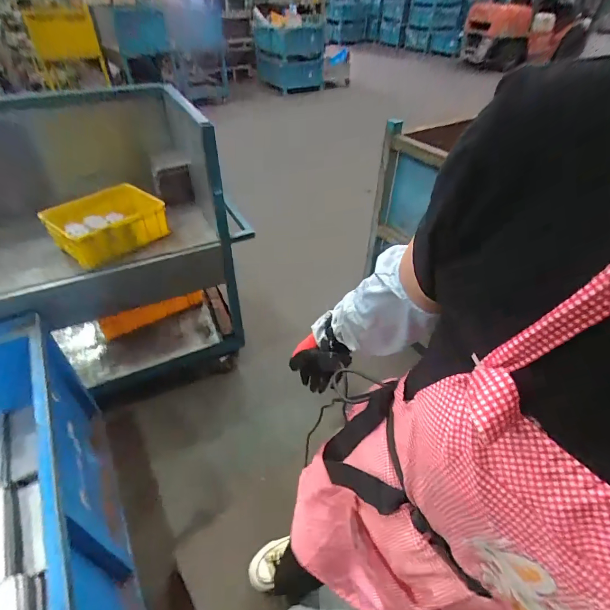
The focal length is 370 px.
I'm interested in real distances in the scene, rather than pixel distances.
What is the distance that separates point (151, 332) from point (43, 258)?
0.57 metres

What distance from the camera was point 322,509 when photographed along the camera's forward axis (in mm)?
576

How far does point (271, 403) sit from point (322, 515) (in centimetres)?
164.8

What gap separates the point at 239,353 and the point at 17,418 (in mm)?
964

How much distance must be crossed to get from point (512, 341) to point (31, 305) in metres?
1.43

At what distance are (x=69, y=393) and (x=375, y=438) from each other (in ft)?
4.64

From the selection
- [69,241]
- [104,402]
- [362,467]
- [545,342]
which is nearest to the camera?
[545,342]

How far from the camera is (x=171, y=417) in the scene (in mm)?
1848

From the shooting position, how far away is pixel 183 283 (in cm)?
151.2

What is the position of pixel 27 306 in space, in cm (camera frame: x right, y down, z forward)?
(-90.4, 0.4, 120.5)

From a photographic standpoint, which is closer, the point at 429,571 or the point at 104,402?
the point at 429,571

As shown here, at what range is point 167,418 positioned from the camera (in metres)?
1.83

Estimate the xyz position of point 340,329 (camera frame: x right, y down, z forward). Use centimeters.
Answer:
(5.2, 3.6, 53.9)

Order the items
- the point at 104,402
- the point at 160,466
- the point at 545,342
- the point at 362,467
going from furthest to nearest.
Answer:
the point at 160,466, the point at 104,402, the point at 362,467, the point at 545,342

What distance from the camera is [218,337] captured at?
1825mm

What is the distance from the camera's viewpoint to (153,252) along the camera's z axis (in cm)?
136.6

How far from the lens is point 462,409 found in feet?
0.69

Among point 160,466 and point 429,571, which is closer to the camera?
point 429,571

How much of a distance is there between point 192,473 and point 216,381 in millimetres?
508

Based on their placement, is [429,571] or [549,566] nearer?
[549,566]

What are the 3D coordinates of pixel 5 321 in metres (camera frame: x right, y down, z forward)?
(-0.989, 0.054, 1.222)

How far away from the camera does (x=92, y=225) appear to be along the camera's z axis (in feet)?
4.19

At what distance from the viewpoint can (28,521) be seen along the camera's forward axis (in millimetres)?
1092
